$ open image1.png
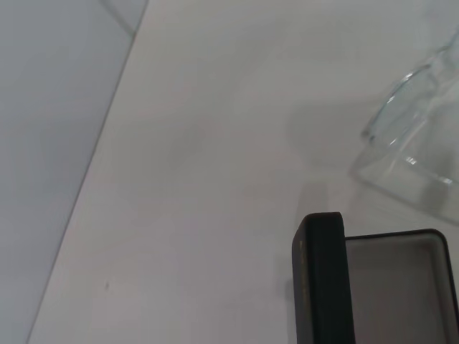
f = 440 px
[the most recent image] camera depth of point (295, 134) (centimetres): 36
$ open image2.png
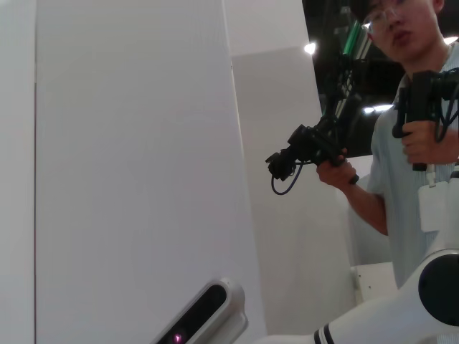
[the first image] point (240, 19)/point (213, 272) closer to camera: point (213, 272)
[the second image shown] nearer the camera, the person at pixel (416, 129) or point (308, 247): person at pixel (416, 129)
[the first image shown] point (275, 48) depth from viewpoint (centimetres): 41
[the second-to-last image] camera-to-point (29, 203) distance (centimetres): 38
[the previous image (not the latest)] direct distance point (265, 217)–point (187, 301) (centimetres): 9
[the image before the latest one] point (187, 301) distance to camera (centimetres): 34
